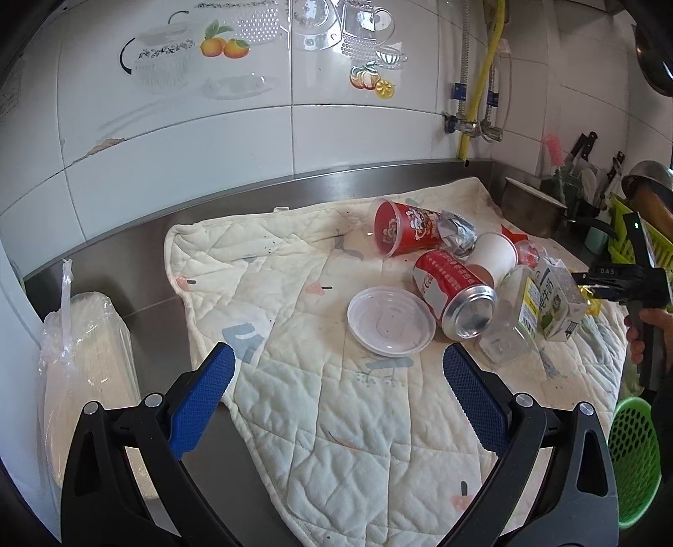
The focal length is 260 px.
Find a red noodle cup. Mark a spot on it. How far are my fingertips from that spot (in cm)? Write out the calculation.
Where the fingertips would meet: at (338, 339), depth ≈ 13.1 cm
Red noodle cup: at (400, 228), depth ≈ 34.0 cm
Forward = object depth − fingertip depth = 34.0 − 13.1 = 20.9 cm
Right of the fingertips ≈ 8.3 cm
Down from the fingertips ≈ -9.3 cm
Total distance = √(forward² + right² + down²) = √(20.9² + 8.3² + (-9.3)²) = 24.3 cm
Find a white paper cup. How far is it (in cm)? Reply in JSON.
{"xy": [491, 259], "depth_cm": 29.6}
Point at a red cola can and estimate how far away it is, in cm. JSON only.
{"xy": [461, 302], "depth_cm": 21.6}
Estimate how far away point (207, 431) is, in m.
0.175
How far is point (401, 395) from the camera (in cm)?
21.0
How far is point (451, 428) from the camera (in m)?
0.178
